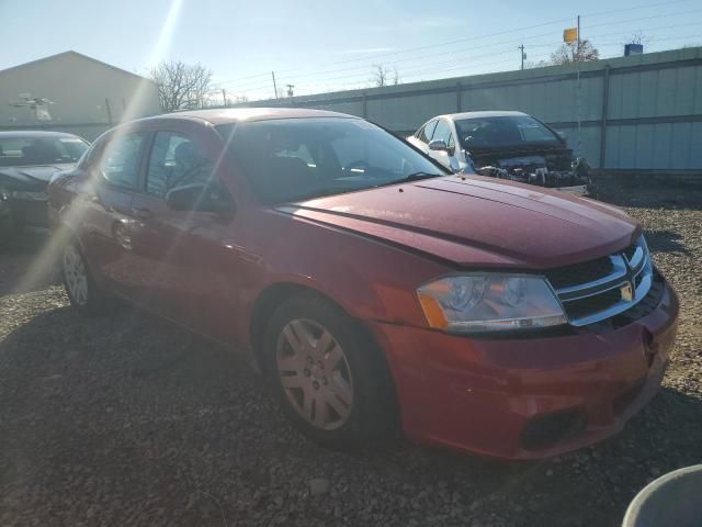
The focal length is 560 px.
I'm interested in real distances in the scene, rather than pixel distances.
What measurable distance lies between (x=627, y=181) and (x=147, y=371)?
11.2 meters

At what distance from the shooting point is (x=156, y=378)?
3566mm

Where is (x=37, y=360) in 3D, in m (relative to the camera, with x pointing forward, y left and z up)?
(4.00, 2.23, -0.69)

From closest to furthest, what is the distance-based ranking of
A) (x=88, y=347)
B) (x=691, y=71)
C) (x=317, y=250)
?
(x=317, y=250)
(x=88, y=347)
(x=691, y=71)

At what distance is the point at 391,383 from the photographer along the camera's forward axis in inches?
91.0

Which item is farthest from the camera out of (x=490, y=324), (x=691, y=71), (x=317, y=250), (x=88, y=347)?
(x=691, y=71)

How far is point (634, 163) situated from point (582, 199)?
10.7 metres

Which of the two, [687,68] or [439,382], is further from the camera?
[687,68]

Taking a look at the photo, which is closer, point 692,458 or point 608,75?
point 692,458

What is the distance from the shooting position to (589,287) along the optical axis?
7.34 ft

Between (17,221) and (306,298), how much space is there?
6.49 metres

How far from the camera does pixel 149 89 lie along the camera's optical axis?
41312 mm

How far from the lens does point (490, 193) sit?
3.03 metres

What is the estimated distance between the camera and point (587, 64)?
12.7 metres

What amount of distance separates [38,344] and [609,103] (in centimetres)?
1237

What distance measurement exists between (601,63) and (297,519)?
43.1 feet

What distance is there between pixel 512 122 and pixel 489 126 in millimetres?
412

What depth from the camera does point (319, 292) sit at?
2.47 m

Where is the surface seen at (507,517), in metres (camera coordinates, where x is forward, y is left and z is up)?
(2.18, -0.61, -0.99)

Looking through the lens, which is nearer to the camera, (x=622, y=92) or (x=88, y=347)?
(x=88, y=347)

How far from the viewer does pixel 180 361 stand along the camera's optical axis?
3.79m

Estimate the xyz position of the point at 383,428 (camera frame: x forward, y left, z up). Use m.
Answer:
(2.38, -0.14, -0.70)

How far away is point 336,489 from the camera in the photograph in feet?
7.94
